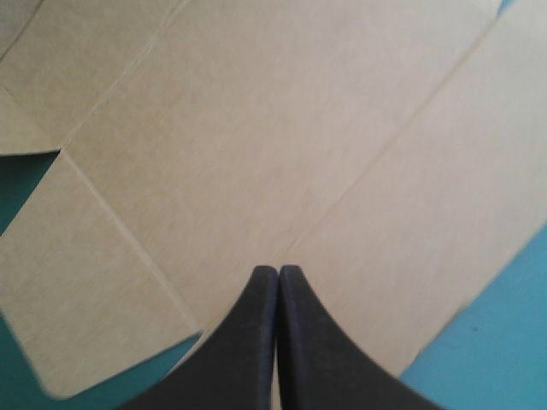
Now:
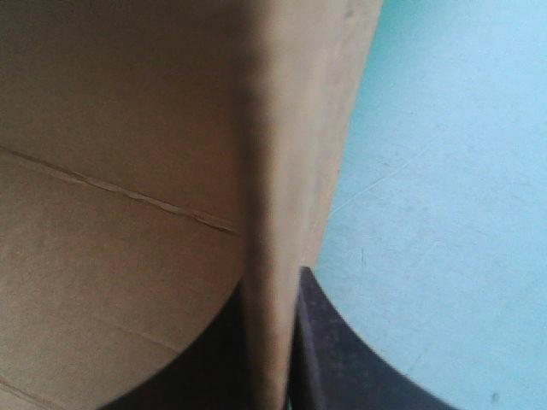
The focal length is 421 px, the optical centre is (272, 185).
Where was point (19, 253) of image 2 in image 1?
[77, 96]
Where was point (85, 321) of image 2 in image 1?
[133, 110]
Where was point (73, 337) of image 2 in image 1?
[130, 118]
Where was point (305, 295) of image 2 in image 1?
on the gripper
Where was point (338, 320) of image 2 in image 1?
on the gripper
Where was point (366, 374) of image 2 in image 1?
on the gripper
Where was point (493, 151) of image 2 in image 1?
out of view
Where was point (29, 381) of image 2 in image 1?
[118, 143]
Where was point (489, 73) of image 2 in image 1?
out of view
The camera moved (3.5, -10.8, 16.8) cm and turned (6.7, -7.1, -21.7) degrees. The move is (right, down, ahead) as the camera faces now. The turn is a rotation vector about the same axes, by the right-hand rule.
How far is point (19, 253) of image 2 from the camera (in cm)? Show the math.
In image 1: (77, 96)
Lens distortion: small
With the camera's turn undone = (77, 96) rotated by (-6.7, 7.1, 21.7) degrees = (174, 96)
Shift in y = 96 - 253 = -157 px
Pixels from centre = 96 - 185 = -89 px
Depth = (focal length × move down - pixels from centre × move ahead) / shift = (421 × (-10.8) - (-89) × 16.8) / (-157) = (-4546.8 - (-1495.2)) / (-157) = -3051.6 / (-157) = 19.4 cm
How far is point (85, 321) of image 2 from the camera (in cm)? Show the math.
In image 1: (133, 110)
Lens distortion: small
With the camera's turn undone = (133, 110) rotated by (-6.7, 7.1, 21.7) degrees = (216, 126)
Shift in y = 126 - 321 = -195 px
Pixels from centre = 126 - 185 = -59 px
Depth = (focal length × move down - pixels from centre × move ahead) / shift = (421 × (-10.8) - (-59) × 16.8) / (-195) = (-4546.8 - (-991.2)) / (-195) = -3555.6 / (-195) = 18.2 cm
